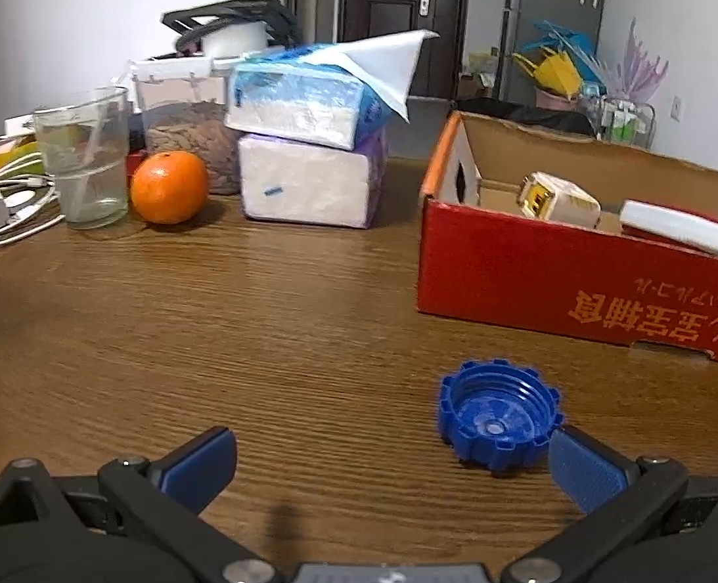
The distance between the lens and the spot at column 588, row 488 is 4 inches.
By my estimate, the spot at column 535, row 48 is 91 inches from the camera.
The real-world distance between the spot at column 588, row 488 and the spot at column 151, row 506 is approximately 4 inches.
As for the spot at column 163, row 505 and the spot at column 499, row 205, the farther away is the spot at column 499, row 205.
The distance of the spot at column 499, row 205 from the spot at column 284, row 335 is about 10 inches.
Of the spot at column 151, row 506 and the spot at column 284, row 335, the lower depth value goes to the spot at column 151, row 506.
